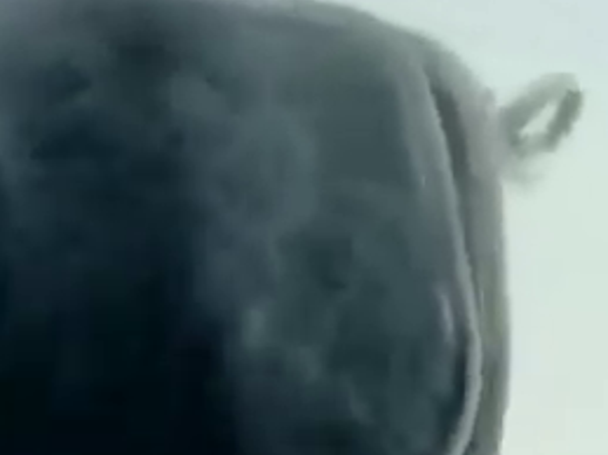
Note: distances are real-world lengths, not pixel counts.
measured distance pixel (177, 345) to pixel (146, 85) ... 7.5cm.
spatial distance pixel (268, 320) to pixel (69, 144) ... 7.5cm.
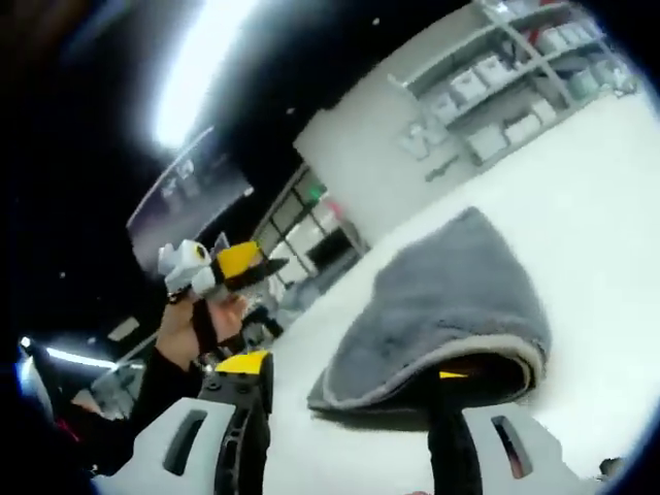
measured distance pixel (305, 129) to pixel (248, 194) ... 289.5cm.
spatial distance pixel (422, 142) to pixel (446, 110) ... 64.9cm.
